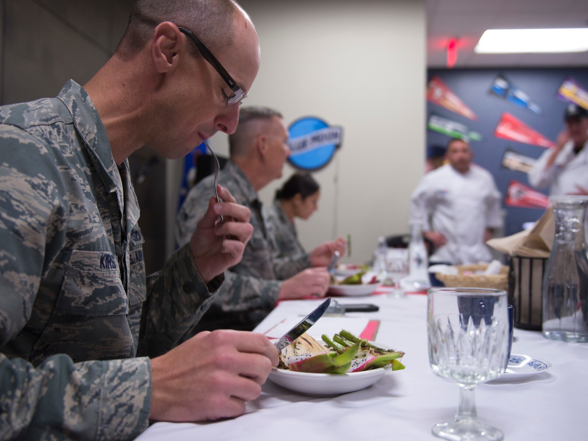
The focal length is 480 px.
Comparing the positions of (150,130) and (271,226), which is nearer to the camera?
(150,130)

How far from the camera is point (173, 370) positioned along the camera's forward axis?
64 centimetres

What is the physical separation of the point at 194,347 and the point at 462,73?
21.0 feet

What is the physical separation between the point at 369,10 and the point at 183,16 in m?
3.67

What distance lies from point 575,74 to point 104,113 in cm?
668

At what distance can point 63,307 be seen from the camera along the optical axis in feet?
2.45

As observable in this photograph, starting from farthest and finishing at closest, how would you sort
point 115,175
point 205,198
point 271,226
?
point 271,226 > point 205,198 > point 115,175

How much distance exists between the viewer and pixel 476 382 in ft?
1.85

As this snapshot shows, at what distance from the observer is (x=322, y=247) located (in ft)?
7.51

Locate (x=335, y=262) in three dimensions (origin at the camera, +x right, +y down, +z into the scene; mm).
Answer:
(206, 204, 2352)

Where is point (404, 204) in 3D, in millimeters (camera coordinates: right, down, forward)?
(962, -140, 4186)

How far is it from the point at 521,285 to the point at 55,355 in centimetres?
103

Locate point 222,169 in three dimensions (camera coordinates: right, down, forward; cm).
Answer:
(-37, -26, 247)

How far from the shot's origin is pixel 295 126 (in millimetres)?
4223

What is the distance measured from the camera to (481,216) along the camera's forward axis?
4509mm

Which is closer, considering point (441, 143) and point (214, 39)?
point (214, 39)

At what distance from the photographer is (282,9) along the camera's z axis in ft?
14.0

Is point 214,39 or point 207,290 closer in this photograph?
point 214,39

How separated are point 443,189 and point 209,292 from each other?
3.63 metres

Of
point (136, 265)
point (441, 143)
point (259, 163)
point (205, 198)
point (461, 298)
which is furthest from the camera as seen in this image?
point (441, 143)

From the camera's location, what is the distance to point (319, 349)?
0.81m

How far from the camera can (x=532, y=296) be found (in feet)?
3.78

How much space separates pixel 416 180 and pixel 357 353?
3.58 metres
